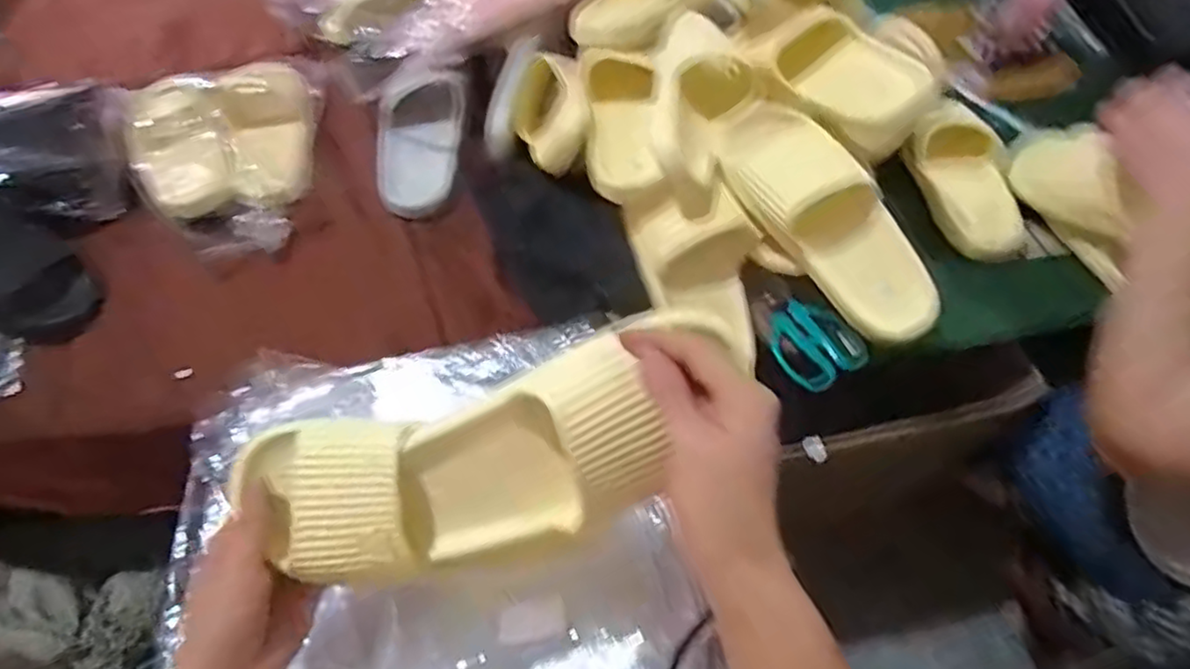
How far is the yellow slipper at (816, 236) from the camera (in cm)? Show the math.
Edge pixels: (740, 113), (928, 331)
Actual size across the view ≈ 27.3 cm
Apparent size = sqrt((928 - 740)^2 + (331 - 113)^2) = 288 px
Focal length ≈ 680 px
Distance from the camera = focal length * actual size / apparent size = 680 * 27.3 / 288 = 64.5 cm
